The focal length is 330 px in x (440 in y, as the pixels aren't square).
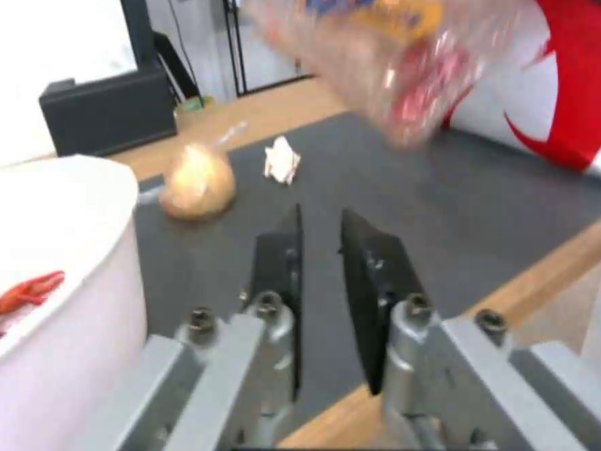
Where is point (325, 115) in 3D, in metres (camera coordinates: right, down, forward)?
(0.046, -0.154, 0.624)

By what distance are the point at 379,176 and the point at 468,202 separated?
0.11 metres

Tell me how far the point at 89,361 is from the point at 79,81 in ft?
1.80

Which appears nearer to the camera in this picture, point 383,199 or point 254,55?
point 383,199

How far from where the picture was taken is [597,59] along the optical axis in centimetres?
32.3

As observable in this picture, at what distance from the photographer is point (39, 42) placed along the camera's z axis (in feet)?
1.98

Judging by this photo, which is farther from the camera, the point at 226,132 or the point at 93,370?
the point at 226,132

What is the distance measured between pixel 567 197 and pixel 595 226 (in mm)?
42

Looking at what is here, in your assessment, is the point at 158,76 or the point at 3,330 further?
the point at 158,76

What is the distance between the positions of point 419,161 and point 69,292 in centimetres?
40.5

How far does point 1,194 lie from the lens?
282 mm

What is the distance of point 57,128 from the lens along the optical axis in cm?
54.5

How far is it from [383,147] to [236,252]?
0.26 metres

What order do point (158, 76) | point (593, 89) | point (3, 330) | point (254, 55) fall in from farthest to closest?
point (254, 55), point (158, 76), point (593, 89), point (3, 330)

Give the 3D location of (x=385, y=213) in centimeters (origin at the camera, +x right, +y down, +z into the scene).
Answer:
(9.2, -1.0, 36.5)

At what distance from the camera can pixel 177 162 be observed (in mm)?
374

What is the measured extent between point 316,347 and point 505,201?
0.25 meters

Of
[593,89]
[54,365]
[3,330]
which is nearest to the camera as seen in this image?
[54,365]

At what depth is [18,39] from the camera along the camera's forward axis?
0.59 metres

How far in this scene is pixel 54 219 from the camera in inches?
11.80

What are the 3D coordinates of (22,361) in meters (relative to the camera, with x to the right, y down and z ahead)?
(-0.130, 0.047, 0.149)

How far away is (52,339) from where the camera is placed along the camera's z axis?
0.524ft

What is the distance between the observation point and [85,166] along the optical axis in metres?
0.29
